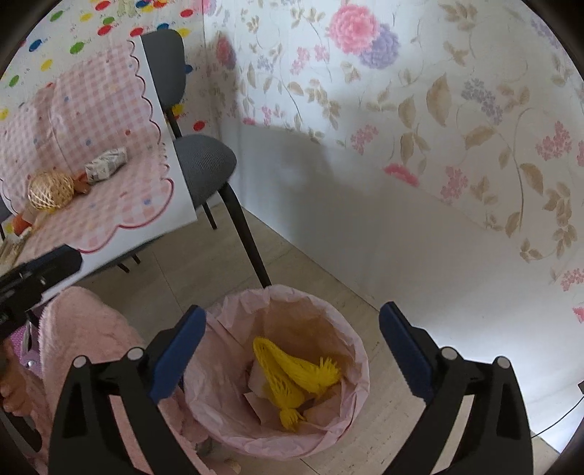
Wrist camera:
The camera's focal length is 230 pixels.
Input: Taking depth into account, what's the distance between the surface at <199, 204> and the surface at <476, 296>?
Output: The surface at <476, 296> lies at a distance from the surface at <199, 204> of about 51.8 cm.
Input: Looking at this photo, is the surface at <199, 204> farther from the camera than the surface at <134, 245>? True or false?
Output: True.
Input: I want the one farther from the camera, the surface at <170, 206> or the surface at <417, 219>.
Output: Comparing the surface at <170, 206> with the surface at <417, 219>, the object at greater depth is the surface at <417, 219>.
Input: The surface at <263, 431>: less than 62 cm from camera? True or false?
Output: True.
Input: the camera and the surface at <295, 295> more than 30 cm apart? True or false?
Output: True.
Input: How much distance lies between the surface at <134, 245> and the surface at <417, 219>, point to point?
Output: The distance from the surface at <134, 245> to the surface at <417, 219> is 45.9 cm.
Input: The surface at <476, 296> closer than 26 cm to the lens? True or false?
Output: False.
